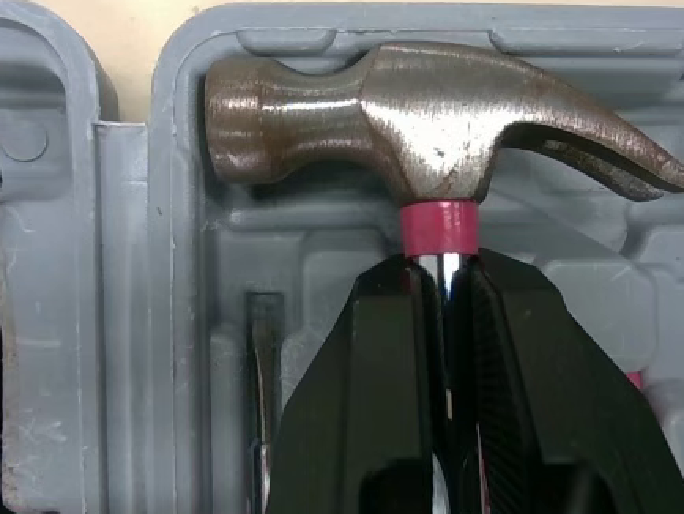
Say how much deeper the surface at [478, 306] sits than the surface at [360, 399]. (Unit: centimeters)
2.1 cm
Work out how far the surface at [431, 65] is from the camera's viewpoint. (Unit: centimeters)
9.2 cm
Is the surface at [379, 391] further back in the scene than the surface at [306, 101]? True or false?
false
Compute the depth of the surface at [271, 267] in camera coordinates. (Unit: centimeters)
11.9 cm
